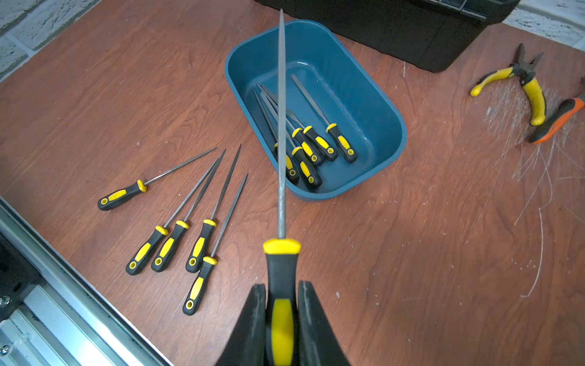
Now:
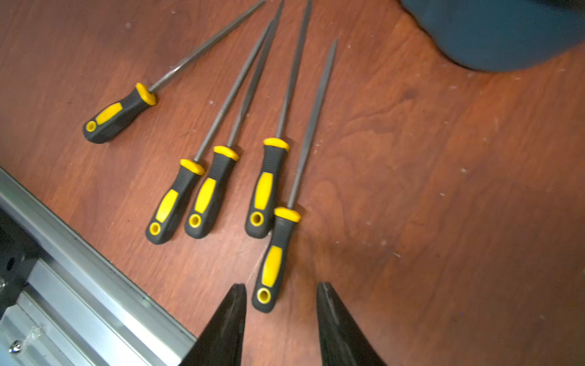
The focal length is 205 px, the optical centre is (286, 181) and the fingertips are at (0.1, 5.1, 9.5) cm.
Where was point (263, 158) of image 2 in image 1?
[201, 229]
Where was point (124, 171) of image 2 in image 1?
[116, 229]
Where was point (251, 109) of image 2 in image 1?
[200, 201]
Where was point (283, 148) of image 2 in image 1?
[213, 225]
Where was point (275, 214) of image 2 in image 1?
[203, 260]
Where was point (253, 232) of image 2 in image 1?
[189, 269]
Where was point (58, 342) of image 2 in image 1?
[38, 346]
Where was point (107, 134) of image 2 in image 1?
[112, 206]
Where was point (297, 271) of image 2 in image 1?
[211, 292]
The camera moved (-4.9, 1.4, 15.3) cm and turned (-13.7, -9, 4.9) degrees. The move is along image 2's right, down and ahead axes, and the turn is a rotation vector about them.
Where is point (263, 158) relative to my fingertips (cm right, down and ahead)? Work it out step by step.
Match in image 1: (201, 229)
Lens distortion: small, but non-square pixels can throw off triangulation
Depth ≈ 13.6 cm
Right of the camera = (x − centre x) × depth ÷ focal length = (263 − 286) × 13.6 ÷ 205 = -1.5 cm
Down from the camera = (y − centre y) × depth ÷ focal length = (158 − 181) × 13.6 ÷ 205 = -1.5 cm
Offset = (right, down, depth) − fingertips = (-1.5, -1.5, 13.6) − (0.1, 5.1, 9.5) = (-1.6, -6.6, 4.1) cm
Is that point where the fingertips would close? no
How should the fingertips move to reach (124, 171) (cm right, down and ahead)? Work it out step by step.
Match in image 1: (116, 229)
Lens distortion: small
Without the rotation = (116, 229) rotated by (13.7, 9, -4.9) degrees = (171, 188)
Parallax in x = 171 − 124 = 47 px
Pixels from centre = 171 − 286 = -115 px
Depth = (focal length × move right − pixels from centre × move ahead) ÷ parallax = (205 × (-4.9) − (-115) × 15.3) ÷ 47 = (-1004.5 − (-1759.5)) ÷ 47 = 755 ÷ 47 = 16.1 cm
Right of the camera = (x − centre x) × depth ÷ focal length = (124 − 286) × 16.1 ÷ 205 = -12.7 cm
Down from the camera = (y − centre y) × depth ÷ focal length = (171 − 181) × 16.1 ÷ 205 = -0.8 cm
Offset = (right, down, depth) − fingertips = (-12.7, -0.8, 16.1) − (0.1, 5.1, 9.5) = (-12.8, -5.9, 6.6) cm
Is that point where the fingertips would close? no
